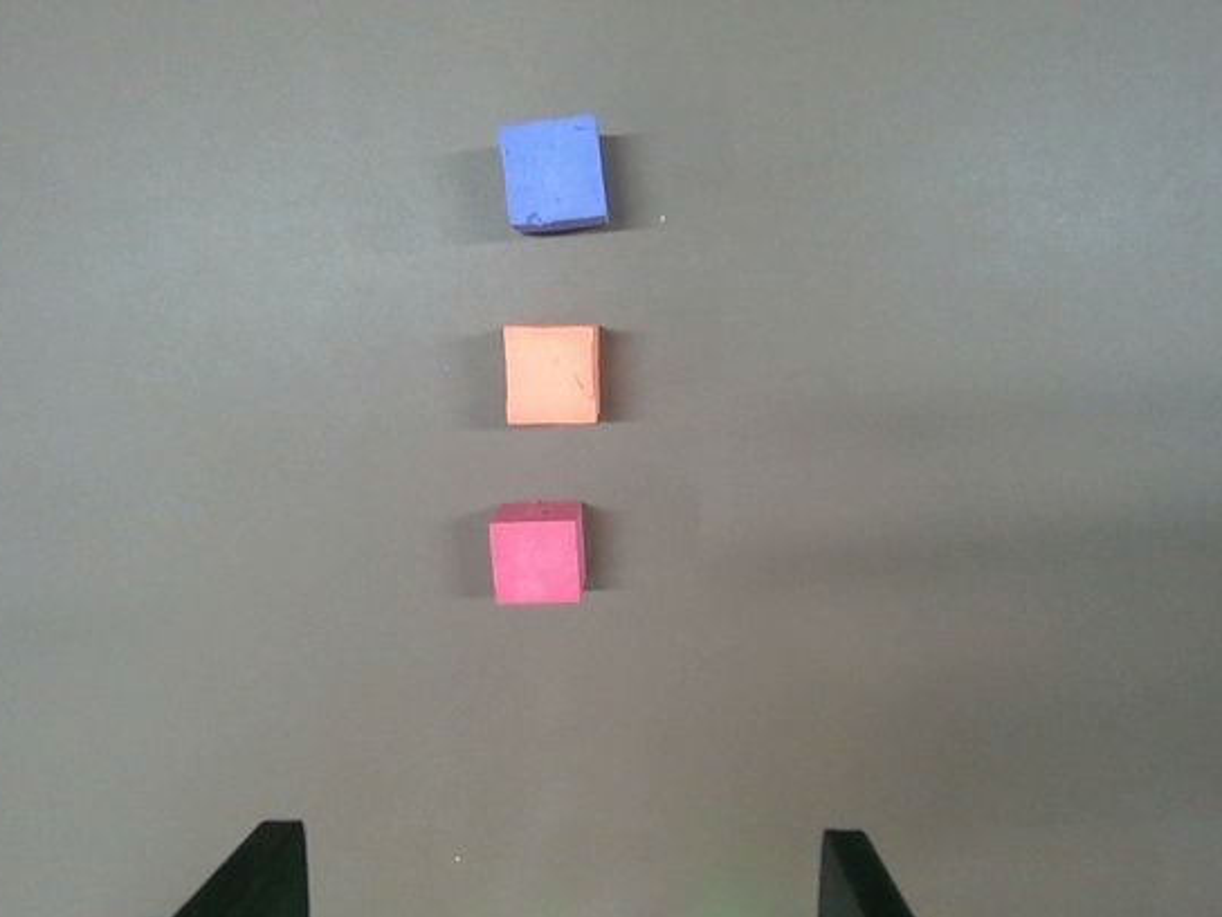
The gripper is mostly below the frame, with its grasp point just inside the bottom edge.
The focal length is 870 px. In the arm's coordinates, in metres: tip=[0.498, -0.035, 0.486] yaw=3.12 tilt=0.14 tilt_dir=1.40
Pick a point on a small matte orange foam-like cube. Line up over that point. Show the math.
Small matte orange foam-like cube: at (551, 360)
Where the gripper would land: (619, 485)
Gap right in the picture ≈ -0.041 m
Gap up in the picture ≈ 0.091 m
Picture right, in the arm's axes = (cos(yaw), sin(yaw)) = (cos(3.12), sin(3.12)) = (-1.000, 0.022)
Picture up, in the arm's axes = (-sin(yaw), cos(yaw)) = (-0.022, -1.000)
Move = gap right · picture right + gap up · picture up = -0.041 · (-1.000, 0.022) + 0.091 · (-0.022, -1.000) = (0.039, -0.092) m
New position = tip + move = (0.498, -0.035) + (0.039, -0.092) = (0.537, -0.127) m
Distance to move = √(0.039² + (-0.092)²) = 0.100 m
Lined up already (within 0.02 m)? 0.100 ≥ 0.02, so no
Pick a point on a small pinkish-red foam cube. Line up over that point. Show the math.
Small pinkish-red foam cube: at (535, 538)
Where the gripper would land: (619, 485)
Gap right in the picture ≈ -0.057 m
Gap up in the picture ≈ -0.027 m
Picture right, in the arm's axes = (cos(yaw), sin(yaw)) = (cos(3.12), sin(3.12)) = (-1.000, 0.022)
Picture up, in the arm's axes = (-sin(yaw), cos(yaw)) = (-0.022, -1.000)
Move = gap right · picture right + gap up · picture up = -0.057 · (-1.000, 0.022) + (-0.027) · (-0.022, -1.000) = (0.058, 0.026) m
New position = tip + move = (0.498, -0.035) + (0.058, 0.026) = (0.556, -0.009) m
Distance to move = √(0.058² + 0.026²) = 0.064 m
Lined up already (within 0.02 m)? 0.064 ≥ 0.02, so no
